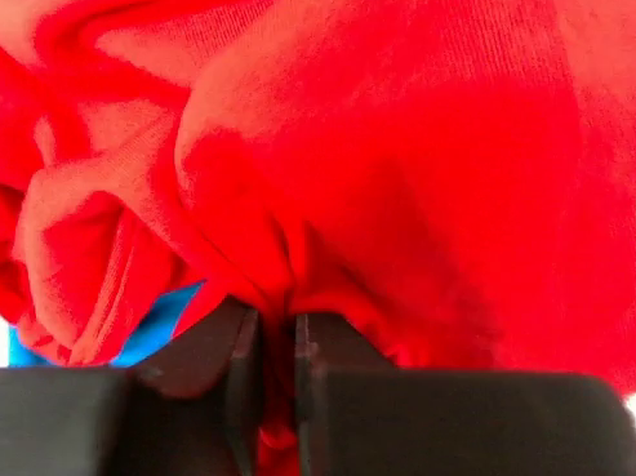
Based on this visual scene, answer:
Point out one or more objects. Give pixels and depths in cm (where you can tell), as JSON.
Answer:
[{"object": "blue shirt", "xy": [156, 316]}, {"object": "red t-shirt", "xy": [407, 105], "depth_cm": 10.3}]

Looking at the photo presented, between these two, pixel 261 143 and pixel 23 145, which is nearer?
pixel 261 143

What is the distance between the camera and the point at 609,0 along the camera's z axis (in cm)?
10.4

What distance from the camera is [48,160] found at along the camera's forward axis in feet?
0.424

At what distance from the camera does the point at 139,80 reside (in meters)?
0.120

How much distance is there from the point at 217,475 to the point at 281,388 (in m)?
0.044

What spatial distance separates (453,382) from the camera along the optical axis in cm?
3.4

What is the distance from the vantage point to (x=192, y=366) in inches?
3.09

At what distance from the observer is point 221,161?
102mm

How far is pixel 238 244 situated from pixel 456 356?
6.1 centimetres

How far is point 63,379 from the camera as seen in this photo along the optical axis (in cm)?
3.4

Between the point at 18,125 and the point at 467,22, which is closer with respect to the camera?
the point at 467,22

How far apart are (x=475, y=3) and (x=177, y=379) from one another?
0.088 metres

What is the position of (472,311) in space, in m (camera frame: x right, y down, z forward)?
(0.037, 0.017, 0.121)

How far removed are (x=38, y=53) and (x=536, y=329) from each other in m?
0.136

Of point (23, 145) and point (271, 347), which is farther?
point (23, 145)

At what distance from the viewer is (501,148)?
0.357ft

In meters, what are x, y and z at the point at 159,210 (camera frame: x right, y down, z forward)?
(-0.034, -0.006, 0.108)
